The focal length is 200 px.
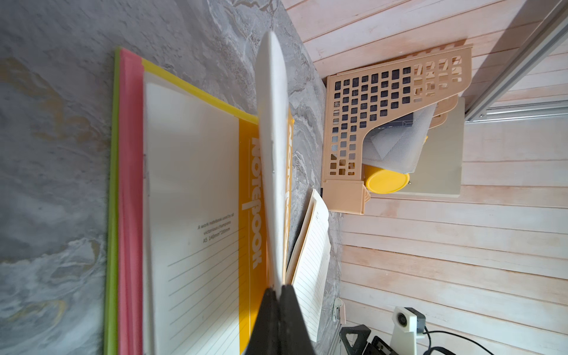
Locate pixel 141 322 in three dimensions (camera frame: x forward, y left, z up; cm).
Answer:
(10.8, 7.5, -7.2)

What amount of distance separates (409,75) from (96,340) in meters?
0.564

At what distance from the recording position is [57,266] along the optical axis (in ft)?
0.308

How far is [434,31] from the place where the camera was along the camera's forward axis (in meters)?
0.364

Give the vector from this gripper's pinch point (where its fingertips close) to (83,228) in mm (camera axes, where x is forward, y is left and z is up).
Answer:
(7, 100, 28)

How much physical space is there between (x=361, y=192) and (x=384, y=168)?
76 millimetres

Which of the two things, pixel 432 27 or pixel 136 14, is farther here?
pixel 432 27

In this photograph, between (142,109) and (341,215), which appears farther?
(341,215)

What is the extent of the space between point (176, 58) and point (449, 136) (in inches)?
24.55

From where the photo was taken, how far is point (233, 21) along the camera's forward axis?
196mm

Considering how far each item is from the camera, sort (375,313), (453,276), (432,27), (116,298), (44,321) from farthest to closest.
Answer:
(375,313) > (453,276) > (432,27) > (116,298) > (44,321)

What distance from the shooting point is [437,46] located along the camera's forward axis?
40.2 cm

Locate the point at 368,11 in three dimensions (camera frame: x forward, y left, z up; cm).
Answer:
(32.4, -14.6, 26.1)

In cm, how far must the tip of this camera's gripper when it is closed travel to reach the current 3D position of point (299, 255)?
25.1

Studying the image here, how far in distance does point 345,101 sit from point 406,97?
4.83 inches

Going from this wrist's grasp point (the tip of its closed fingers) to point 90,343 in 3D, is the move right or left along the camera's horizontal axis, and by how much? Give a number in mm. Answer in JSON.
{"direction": "left", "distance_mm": 100}

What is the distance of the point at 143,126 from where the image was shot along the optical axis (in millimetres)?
107

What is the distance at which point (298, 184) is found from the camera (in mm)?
354

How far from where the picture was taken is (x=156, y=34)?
0.431 feet

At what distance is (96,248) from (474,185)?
35.51 inches

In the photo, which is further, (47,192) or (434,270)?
(434,270)

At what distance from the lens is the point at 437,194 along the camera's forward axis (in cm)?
51.4

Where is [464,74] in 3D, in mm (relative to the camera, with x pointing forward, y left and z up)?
(373, -350, 188)

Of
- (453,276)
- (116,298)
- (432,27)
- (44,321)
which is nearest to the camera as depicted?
(44,321)

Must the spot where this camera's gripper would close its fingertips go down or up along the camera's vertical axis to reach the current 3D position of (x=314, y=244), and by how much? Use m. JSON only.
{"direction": "down", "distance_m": 0.059}

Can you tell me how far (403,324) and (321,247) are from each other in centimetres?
19.9

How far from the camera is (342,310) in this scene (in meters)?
0.651
